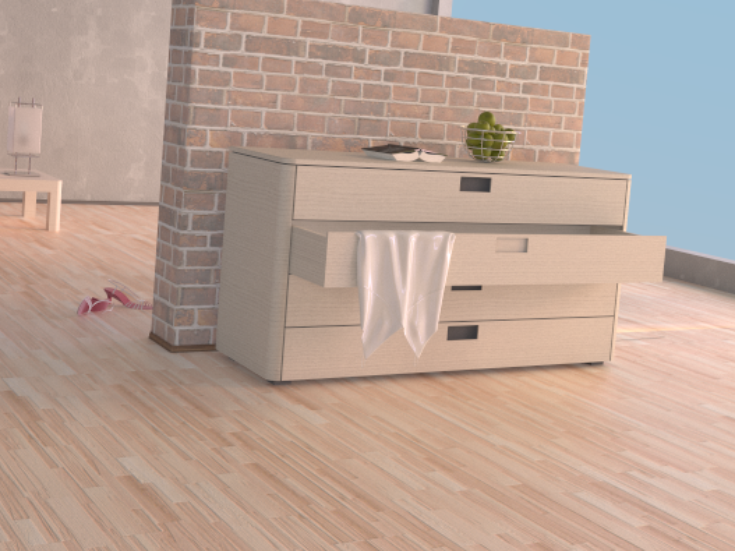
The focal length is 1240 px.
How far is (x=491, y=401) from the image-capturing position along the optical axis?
11.0 feet

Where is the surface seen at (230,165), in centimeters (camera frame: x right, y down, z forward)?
(-39, -32, 358)

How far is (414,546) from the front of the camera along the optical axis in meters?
2.28

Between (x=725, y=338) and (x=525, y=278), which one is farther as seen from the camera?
(x=725, y=338)

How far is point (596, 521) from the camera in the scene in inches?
97.0

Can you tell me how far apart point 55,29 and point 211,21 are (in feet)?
12.1

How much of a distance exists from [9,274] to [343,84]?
1.70 metres

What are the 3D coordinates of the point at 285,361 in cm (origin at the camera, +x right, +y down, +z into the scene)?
(-22, 23, 335)

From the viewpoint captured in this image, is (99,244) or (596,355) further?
(99,244)

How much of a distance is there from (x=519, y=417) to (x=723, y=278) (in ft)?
9.15

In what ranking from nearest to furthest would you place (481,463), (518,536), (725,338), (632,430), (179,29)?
(518,536) → (481,463) → (632,430) → (179,29) → (725,338)

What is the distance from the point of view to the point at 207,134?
3.62 meters

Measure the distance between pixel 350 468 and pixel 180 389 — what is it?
2.38 feet

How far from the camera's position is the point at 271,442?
286 cm

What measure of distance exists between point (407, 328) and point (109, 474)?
0.95 meters

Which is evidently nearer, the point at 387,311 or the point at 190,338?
the point at 387,311

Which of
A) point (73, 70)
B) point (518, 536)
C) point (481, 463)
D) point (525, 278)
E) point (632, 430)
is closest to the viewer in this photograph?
point (518, 536)

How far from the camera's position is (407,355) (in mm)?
3524

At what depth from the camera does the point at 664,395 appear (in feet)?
11.6

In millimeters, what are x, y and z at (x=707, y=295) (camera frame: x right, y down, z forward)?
(1545, 92, 5517)

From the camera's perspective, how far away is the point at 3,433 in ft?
9.25

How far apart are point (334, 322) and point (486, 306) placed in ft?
1.61

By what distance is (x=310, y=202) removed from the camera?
130 inches
